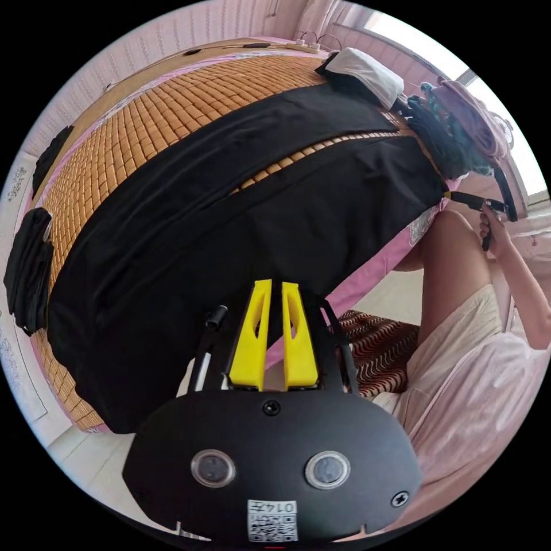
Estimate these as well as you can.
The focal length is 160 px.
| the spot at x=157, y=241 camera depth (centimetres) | 17.0 |
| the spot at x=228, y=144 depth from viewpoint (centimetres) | 19.1 |
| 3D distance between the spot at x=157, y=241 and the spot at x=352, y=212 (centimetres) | 26.7 |
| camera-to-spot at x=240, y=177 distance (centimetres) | 19.3 |
